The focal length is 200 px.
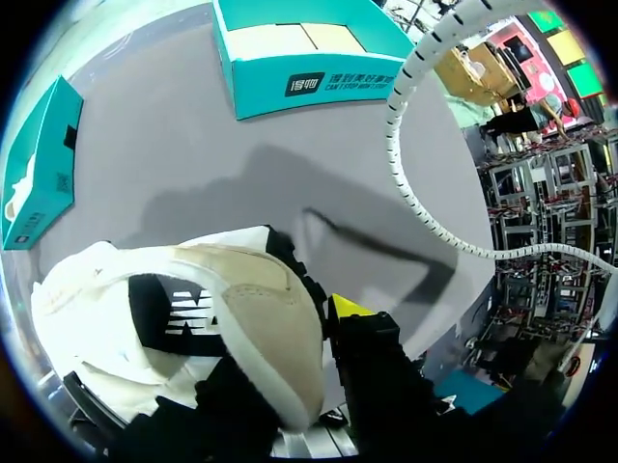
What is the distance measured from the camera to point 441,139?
43.7 centimetres

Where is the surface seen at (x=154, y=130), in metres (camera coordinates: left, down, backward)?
(0.282, -0.163, -0.257)

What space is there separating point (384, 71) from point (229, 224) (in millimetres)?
362

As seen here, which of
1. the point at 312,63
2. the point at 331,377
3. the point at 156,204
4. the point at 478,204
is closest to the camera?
the point at 312,63

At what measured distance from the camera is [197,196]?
279 millimetres

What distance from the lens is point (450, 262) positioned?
0.412 m

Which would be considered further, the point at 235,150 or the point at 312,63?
the point at 235,150

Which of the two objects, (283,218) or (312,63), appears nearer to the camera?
(312,63)

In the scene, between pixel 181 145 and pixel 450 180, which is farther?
pixel 450 180

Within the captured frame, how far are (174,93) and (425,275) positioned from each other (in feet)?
2.086

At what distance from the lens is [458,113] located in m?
1.678

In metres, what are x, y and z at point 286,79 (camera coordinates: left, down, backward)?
(0.038, -0.200, -0.236)

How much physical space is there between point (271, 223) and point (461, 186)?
494 millimetres

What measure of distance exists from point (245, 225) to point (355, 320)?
0.810 feet

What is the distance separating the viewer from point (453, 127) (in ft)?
1.530

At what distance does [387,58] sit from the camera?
229mm

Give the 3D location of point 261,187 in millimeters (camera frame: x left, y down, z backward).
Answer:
(80, -53, -307)

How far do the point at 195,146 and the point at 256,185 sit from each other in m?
0.128

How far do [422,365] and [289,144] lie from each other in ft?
5.123

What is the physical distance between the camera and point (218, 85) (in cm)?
29.2

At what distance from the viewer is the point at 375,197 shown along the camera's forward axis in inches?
14.15

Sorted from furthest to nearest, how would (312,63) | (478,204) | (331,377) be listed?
(478,204) > (331,377) > (312,63)

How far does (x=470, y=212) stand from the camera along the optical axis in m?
0.454
